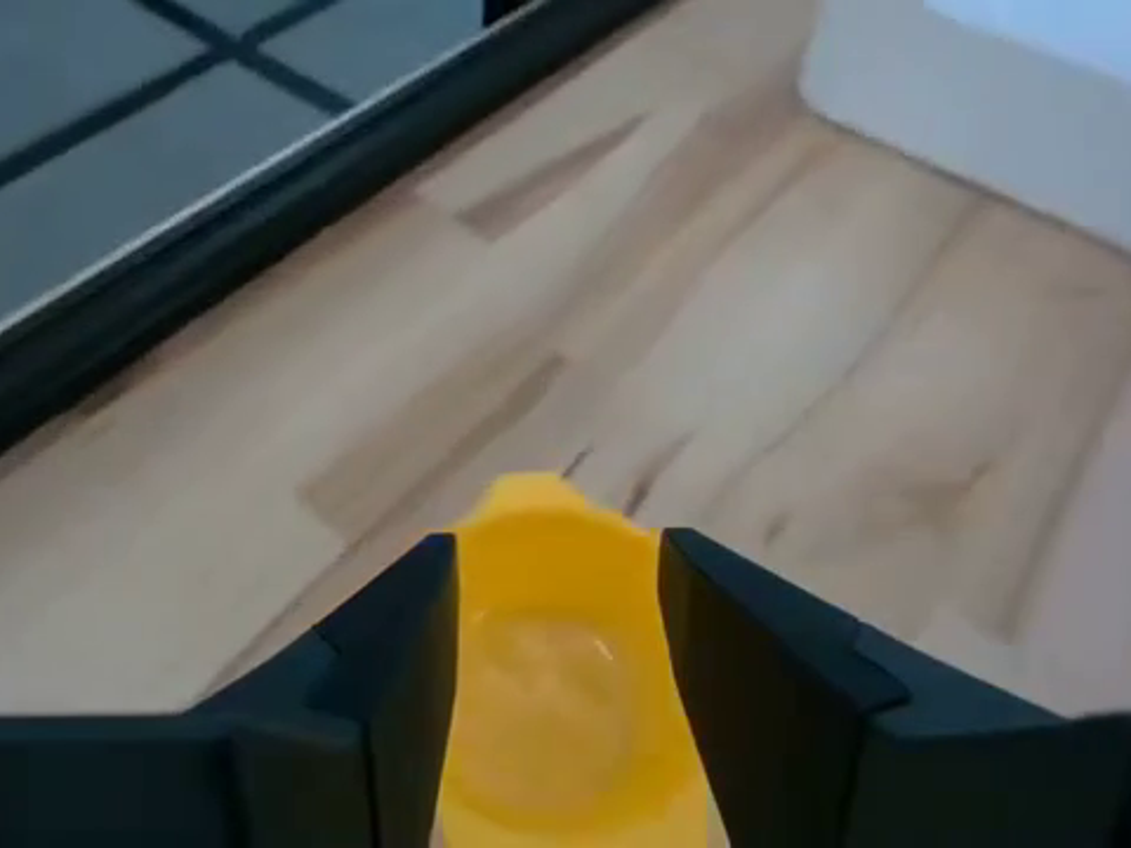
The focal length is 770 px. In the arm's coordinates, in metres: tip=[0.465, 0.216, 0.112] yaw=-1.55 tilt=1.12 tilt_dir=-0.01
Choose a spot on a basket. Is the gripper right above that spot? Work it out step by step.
Basket: at (1047, 118)
Spot straight below the gripper: (510, 771)
Error right in the image ≈ 0.199 m
Error up in the image ≈ 0.216 m
Image right, in the arm's axes = (cos(yaw), sin(yaw)) = (cos(-1.55), sin(-1.55)) = (0.021, -1.000)
Image up, in the arm's axes = (-sin(yaw), cos(yaw)) = (1.000, 0.021)
Move = error right × image right + error up × image up = 0.199 × (0.021, -1.000) + 0.216 × (1.000, 0.021) = (0.220, -0.194) m
Goal = tip + move = (0.465, 0.216) + (0.220, -0.194) = (0.685, 0.022) m
Distance to move = √(0.220² + (-0.194)²) = 0.293 m
Lined up (within 0.02 m)? 0.293 ≥ 0.02, so no
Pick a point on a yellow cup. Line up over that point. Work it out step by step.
Yellow cup: at (557, 684)
Spot straight below the gripper: (510, 771)
Error right in the image ≈ 0.010 m
Error up in the image ≈ 0.019 m
Image right, in the arm's axes = (cos(yaw), sin(yaw)) = (cos(-1.55), sin(-1.55)) = (0.021, -1.000)
Image up, in the arm's axes = (-sin(yaw), cos(yaw)) = (1.000, 0.021)
Move = error right × image right + error up × image up = 0.010 × (0.021, -1.000) + 0.019 × (1.000, 0.021) = (0.019, -0.010) m
Goal = tip + move = (0.465, 0.216) + (0.019, -0.010) = (0.484, 0.206) m
Distance to move = √(0.019² + (-0.010)²) = 0.021 m
Lined up to begin with (within 0.02 m)? 0.021 ≥ 0.02, so no
